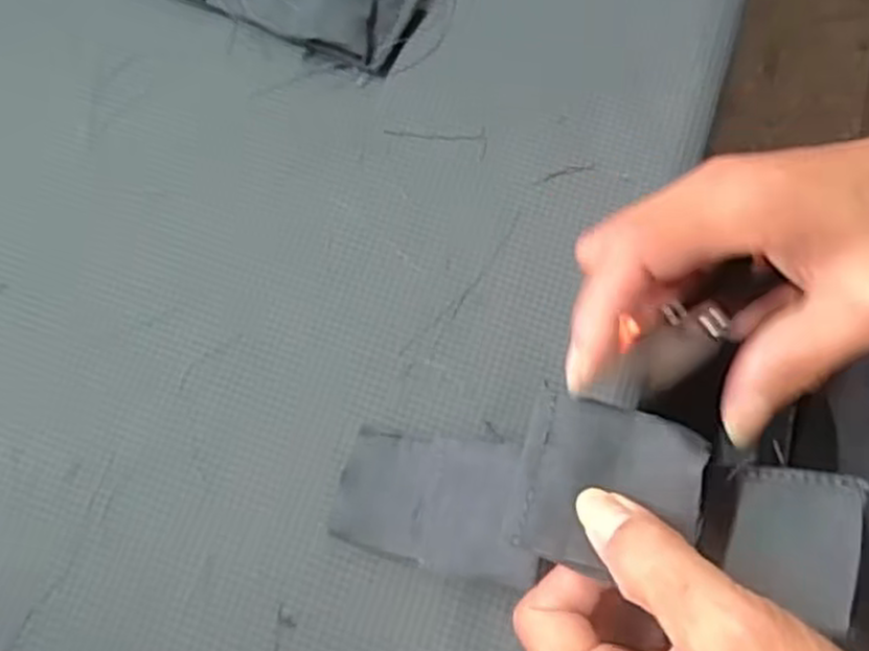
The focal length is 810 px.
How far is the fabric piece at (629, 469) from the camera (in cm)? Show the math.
Edge pixels: (522, 460), (709, 460)
Actual span ≈ 5.2 cm
Span in pixels = 709 - 522 = 187 px
Depth = focal length × actual span / span in pixels = 810 × 5.2 / 187 = 22.5 cm
